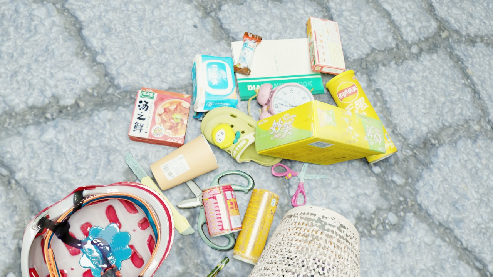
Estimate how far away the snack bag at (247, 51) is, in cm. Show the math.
Edges: (253, 34), (240, 73)
Real span across the line of sight: about 9.6 cm
Apparent span = sqrt((253 - 240)^2 + (73 - 34)^2) = 41 px
Focal length: about 350 px
Depth = focal length * real span / apparent span = 350 * 9.6 / 41 = 82.0 cm
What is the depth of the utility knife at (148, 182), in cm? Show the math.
Edges: (126, 153), (189, 234)
Real span across the line of sight: about 20.8 cm
Apparent span = sqrt((189 - 126)^2 + (234 - 153)^2) = 103 px
Depth = focal length * real span / apparent span = 350 * 20.8 / 103 = 70.7 cm
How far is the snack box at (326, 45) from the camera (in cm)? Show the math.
Edges: (321, 18), (329, 73)
Real span across the line of sight: about 13.5 cm
Apparent span = sqrt((329 - 321)^2 + (73 - 18)^2) = 56 px
Depth = focal length * real span / apparent span = 350 * 13.5 / 56 = 84.4 cm
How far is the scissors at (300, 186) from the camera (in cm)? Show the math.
Edges: (271, 170), (306, 200)
Real span across the line of sight: about 10.3 cm
Apparent span = sqrt((306 - 271)^2 + (200 - 170)^2) = 46 px
Depth = focal length * real span / apparent span = 350 * 10.3 / 46 = 78.4 cm
